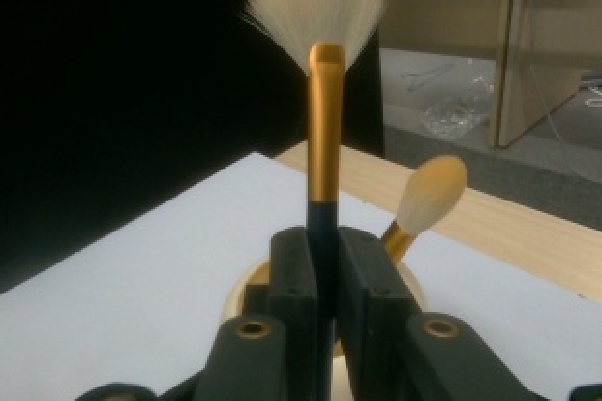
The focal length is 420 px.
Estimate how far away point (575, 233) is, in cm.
36.3
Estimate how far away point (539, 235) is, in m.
0.369
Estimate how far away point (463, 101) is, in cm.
194.9
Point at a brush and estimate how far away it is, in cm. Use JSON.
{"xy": [434, 186], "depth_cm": 17.7}
